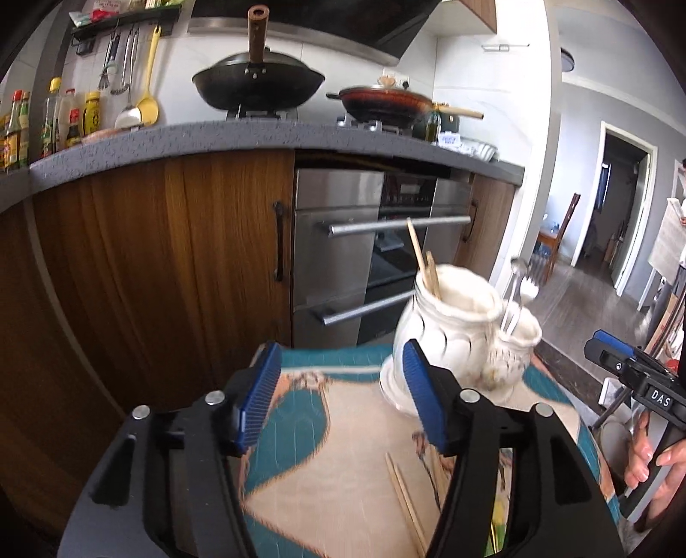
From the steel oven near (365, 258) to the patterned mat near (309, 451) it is 45.0 centimetres.
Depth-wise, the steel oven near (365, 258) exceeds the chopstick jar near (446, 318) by 40.7 centimetres.
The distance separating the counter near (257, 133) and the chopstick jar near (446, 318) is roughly 33.6 centimetres.
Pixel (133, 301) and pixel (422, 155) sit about 63.2 centimetres from each other.
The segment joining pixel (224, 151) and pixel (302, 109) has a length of 70.6 centimetres.
